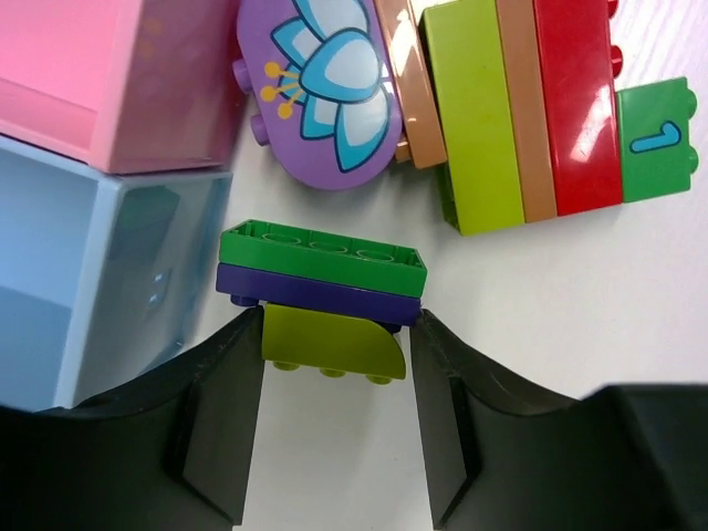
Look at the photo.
**At what distance from the camera does the point at 222,419 appear, in meters? Just the number.**
0.099

**For my depth test, please say which of the point at 602,103 and the point at 268,469 is the farther object.**
point at 268,469

**How much distance separates the camera from the point at 479,170, in meters? Just the number.**
0.123

**Say the depth of the point at 37,498. I need it in meters. Just the number.**
0.047

**What's the distance from my viewpoint to the point at 418,121, in meters? Just the number.**
0.120

**The point at 222,419 and the point at 37,498: distance, in meters? Just the number.**
0.053

